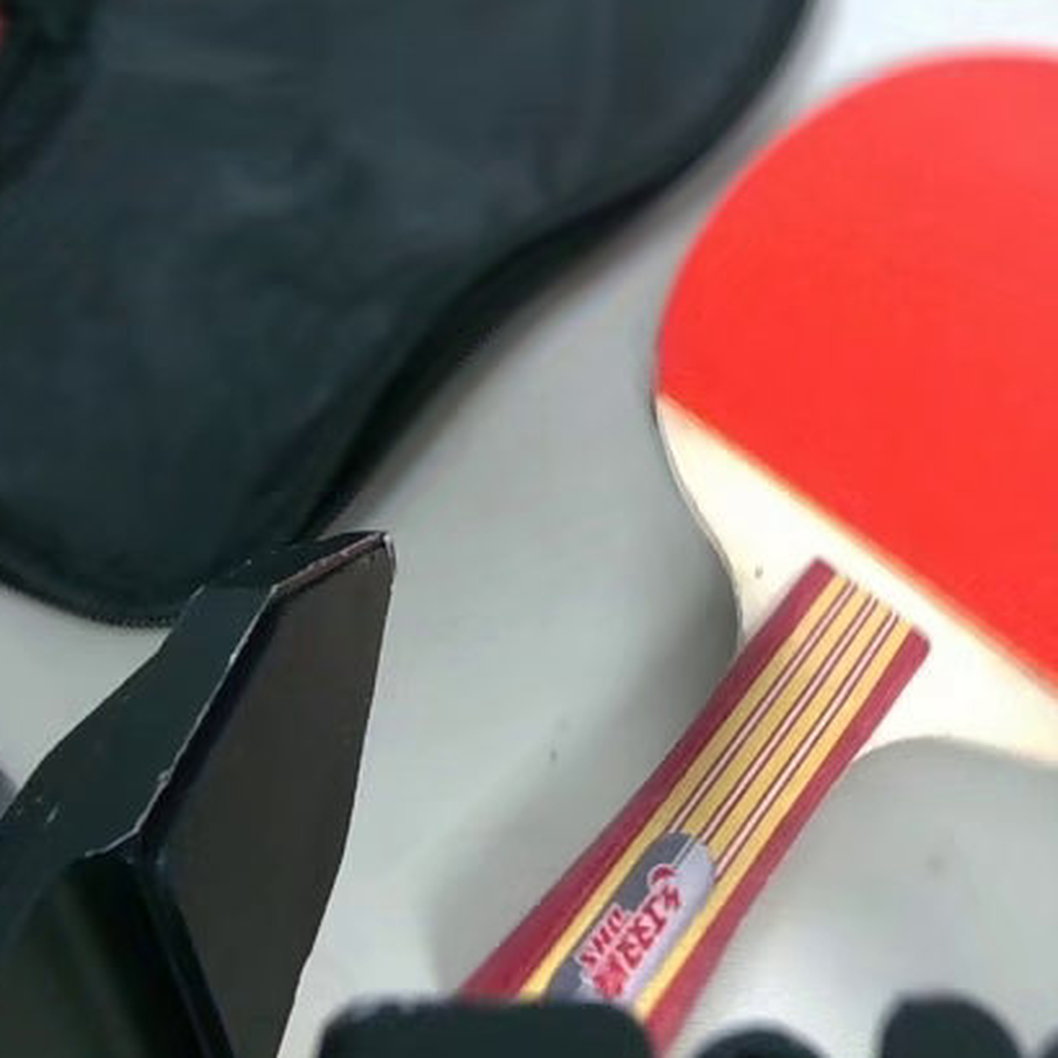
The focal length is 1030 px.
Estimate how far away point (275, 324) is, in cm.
21.3
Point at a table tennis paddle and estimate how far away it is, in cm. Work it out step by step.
Pixel: (1017, 293)
Edges: (691, 254), (997, 746)
Size in pixels = sqrt((997 - 691)^2 + (746 - 254)^2) = 579 px
Actual size ≈ 11.5 cm
Distance = focal length * actual size / size in pixels = 1030 * 11.5 / 579 = 20.5 cm
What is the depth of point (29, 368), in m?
0.207
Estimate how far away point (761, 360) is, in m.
0.212
